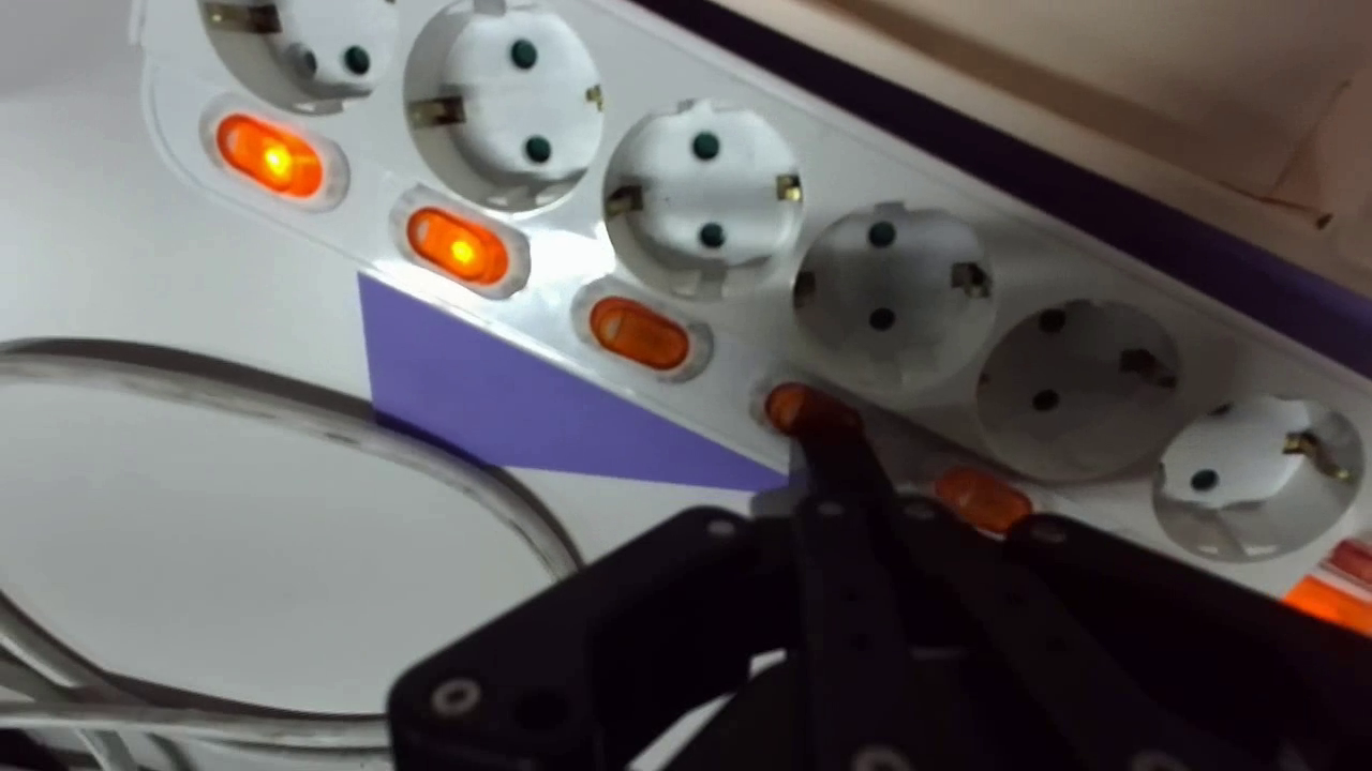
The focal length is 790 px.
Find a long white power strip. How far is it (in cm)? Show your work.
Location: (679, 189)
Opposite edges: (676, 421), (828, 104)
Apparent size = sqrt((828 - 676)^2 + (421 - 104)^2) = 352 px
True size: about 7.2 cm
Depth = focal length * true size / apparent size = 790 * 7.2 / 352 = 16.2 cm
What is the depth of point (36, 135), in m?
0.203
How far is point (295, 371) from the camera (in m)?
0.223
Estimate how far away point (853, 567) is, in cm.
10.4
